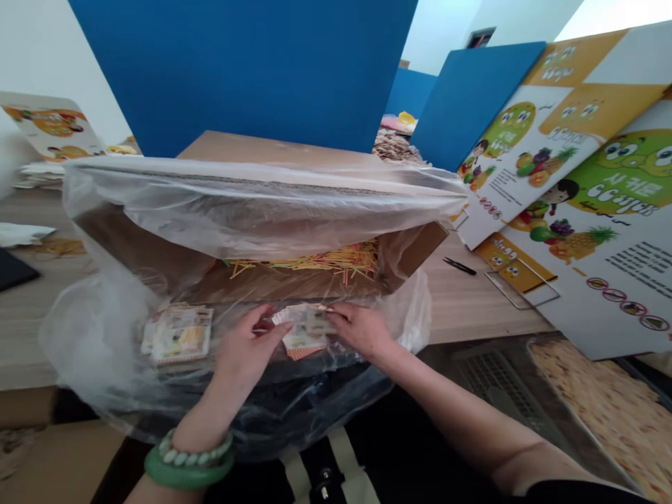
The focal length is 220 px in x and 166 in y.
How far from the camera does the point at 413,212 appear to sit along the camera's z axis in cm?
23.6

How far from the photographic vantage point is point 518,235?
0.57 metres

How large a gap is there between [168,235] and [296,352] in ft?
1.01

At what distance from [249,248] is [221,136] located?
0.43 m

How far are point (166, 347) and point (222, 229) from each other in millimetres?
317

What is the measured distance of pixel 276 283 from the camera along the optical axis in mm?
444

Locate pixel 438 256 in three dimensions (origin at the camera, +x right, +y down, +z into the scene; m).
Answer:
(0.320, 0.020, 0.662)

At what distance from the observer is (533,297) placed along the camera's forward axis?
544 millimetres

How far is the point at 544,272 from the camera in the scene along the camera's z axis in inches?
20.09

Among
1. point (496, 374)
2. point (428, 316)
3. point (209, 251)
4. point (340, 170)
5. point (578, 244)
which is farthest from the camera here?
point (496, 374)

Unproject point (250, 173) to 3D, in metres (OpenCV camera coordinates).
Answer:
(-0.084, -0.103, 0.221)

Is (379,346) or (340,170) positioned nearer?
(340,170)

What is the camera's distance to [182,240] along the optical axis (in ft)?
0.61

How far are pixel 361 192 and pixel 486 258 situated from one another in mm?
626

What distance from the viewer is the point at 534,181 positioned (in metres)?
0.50

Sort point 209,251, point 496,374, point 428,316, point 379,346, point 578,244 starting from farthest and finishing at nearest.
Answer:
point 496,374
point 578,244
point 428,316
point 379,346
point 209,251

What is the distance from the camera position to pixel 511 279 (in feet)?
1.94

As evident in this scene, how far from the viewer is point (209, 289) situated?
0.43 meters

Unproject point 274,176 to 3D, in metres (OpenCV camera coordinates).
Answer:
(-0.061, -0.100, 0.222)

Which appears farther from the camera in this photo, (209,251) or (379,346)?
(379,346)

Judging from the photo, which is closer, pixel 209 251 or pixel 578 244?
pixel 209 251

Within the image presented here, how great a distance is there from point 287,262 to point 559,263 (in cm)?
64.2

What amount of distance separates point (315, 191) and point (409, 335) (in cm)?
35.2
